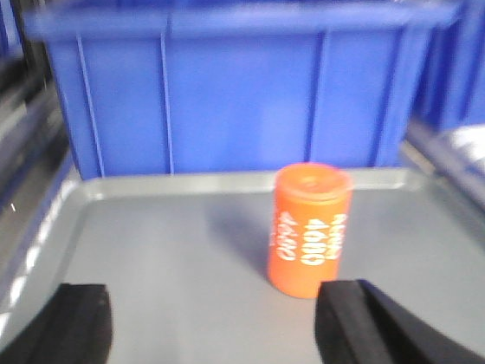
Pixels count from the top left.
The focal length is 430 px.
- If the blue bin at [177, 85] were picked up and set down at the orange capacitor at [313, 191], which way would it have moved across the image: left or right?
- right
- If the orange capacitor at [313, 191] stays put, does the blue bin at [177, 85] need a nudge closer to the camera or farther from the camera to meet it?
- closer
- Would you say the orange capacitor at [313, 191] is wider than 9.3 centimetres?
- nope
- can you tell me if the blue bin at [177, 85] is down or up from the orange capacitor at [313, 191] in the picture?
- up
